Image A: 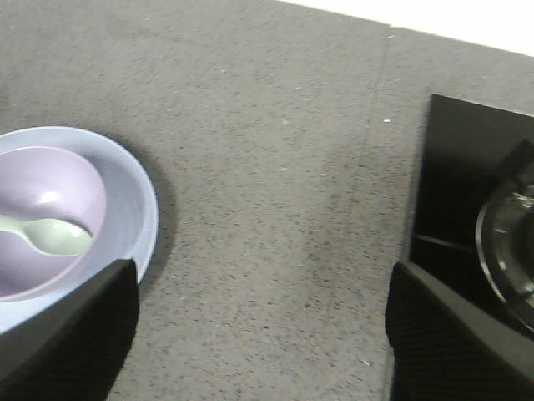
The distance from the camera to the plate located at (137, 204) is 391 mm.
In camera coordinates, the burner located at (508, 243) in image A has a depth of 386 mm.
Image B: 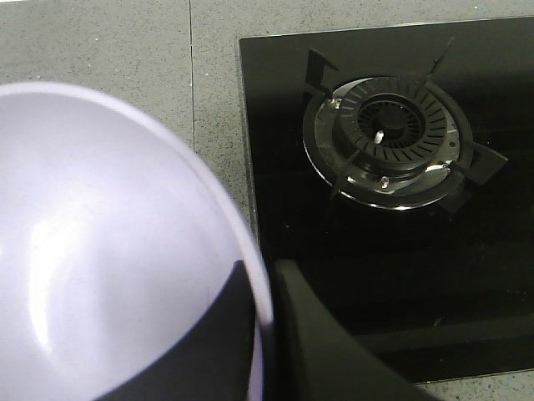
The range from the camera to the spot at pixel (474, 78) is 495 mm.
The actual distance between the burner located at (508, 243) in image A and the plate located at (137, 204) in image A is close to 346 mm.
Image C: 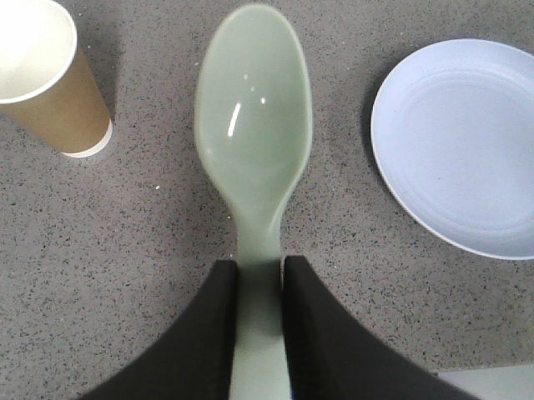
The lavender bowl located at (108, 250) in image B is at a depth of 158 mm.
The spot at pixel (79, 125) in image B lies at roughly 134 mm from the camera.
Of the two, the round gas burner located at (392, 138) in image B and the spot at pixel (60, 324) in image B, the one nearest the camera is the spot at pixel (60, 324) in image B.
